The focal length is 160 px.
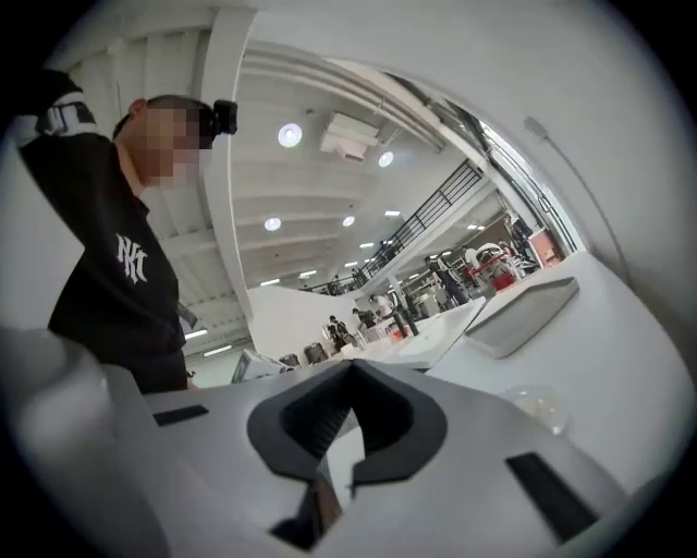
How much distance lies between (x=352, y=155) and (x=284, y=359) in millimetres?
5574

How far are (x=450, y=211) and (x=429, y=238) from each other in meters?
1.018

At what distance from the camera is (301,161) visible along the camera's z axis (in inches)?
143.17

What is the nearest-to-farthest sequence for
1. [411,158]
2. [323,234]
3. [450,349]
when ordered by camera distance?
1. [450,349]
2. [411,158]
3. [323,234]

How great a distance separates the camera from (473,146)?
8.769 ft

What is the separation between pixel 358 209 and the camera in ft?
19.809

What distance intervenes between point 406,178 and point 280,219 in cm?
457.6

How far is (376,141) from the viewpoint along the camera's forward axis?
3732 mm

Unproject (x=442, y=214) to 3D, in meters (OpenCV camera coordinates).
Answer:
(2.736, -1.911, 4.332)

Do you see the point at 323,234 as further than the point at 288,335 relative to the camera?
Yes

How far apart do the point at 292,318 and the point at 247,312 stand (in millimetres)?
1333

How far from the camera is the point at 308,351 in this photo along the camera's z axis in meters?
4.090

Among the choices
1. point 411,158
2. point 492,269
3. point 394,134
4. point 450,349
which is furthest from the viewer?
point 411,158

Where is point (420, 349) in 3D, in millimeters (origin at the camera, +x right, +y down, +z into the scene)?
(345, 347, 734)

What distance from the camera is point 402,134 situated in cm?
374.1

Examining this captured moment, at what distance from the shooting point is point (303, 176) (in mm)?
4009

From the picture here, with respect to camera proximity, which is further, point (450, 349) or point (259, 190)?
point (259, 190)

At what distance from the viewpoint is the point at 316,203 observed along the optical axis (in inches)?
197.46

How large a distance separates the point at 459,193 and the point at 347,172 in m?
3.350

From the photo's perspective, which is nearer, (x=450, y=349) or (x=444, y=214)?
(x=450, y=349)

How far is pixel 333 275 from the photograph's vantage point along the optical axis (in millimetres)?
7671

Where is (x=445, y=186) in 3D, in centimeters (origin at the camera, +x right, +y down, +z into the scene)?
(288.2, -276.7, 418.5)

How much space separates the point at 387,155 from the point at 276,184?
3350 mm
